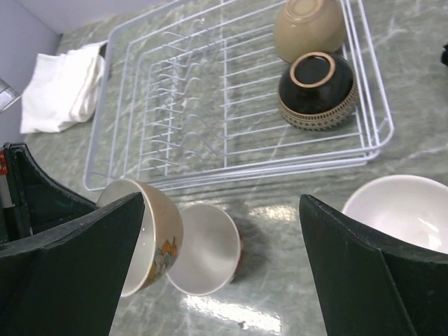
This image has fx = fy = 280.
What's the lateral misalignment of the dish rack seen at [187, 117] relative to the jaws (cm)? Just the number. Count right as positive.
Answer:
-7.6
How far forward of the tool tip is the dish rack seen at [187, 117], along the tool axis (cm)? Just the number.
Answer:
31.8
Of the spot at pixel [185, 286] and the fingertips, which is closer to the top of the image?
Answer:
the fingertips
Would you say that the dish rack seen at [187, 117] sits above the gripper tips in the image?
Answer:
yes
